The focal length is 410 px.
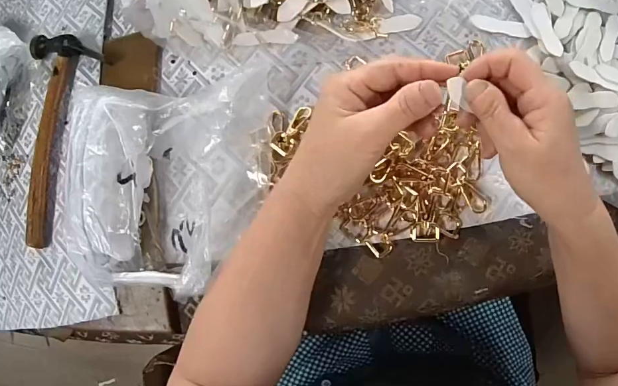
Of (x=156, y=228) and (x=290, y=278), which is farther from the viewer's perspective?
(x=156, y=228)

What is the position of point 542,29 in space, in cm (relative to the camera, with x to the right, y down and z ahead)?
(22.5, -15.8, 32.5)

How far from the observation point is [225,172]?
0.374 meters

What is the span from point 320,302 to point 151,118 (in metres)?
0.212

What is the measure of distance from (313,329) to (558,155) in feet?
0.814

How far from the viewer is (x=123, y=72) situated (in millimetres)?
396

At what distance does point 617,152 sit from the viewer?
0.993 ft

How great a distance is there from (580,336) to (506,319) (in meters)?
0.192

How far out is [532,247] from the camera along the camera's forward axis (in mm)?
322

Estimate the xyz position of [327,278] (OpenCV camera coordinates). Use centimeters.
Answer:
(1.4, 7.5, 35.0)

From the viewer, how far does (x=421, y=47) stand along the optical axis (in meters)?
0.357

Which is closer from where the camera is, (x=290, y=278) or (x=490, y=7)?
(x=290, y=278)

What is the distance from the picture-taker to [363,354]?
47.3 cm

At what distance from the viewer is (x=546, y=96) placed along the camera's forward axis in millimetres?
219

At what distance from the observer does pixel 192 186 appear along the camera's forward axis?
376 millimetres

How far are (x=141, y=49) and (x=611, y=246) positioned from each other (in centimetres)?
47.6

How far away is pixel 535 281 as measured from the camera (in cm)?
32.3

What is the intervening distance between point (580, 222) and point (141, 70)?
42.4 cm

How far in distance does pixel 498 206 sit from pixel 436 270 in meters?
0.079

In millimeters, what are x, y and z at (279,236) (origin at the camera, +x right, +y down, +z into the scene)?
(-21, 30, 283)
